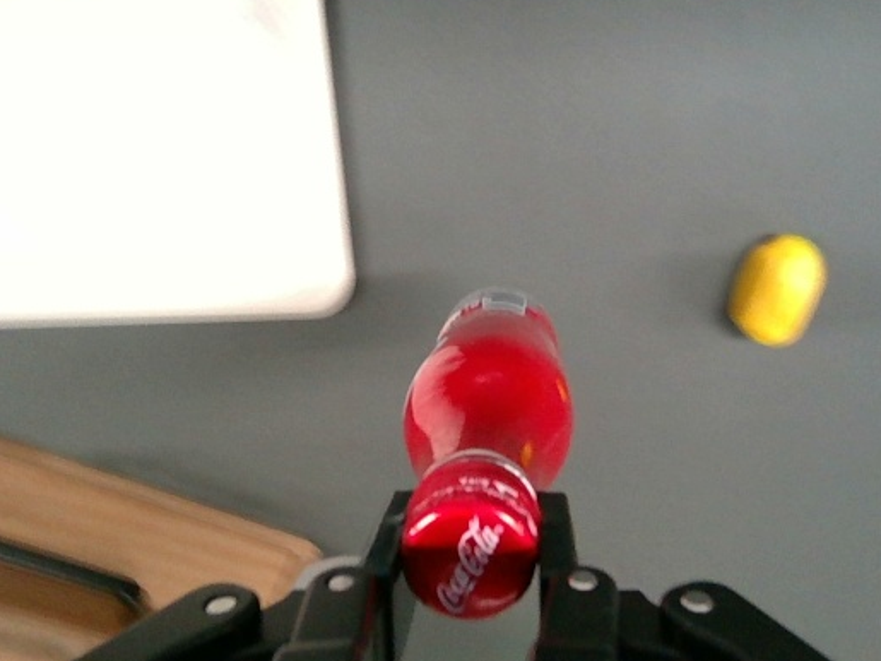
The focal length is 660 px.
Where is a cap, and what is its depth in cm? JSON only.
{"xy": [471, 538], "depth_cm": 12.5}
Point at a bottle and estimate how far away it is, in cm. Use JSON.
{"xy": [490, 398], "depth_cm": 17.8}
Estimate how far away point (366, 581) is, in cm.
11.3
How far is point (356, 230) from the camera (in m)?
0.48
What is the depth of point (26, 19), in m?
0.42
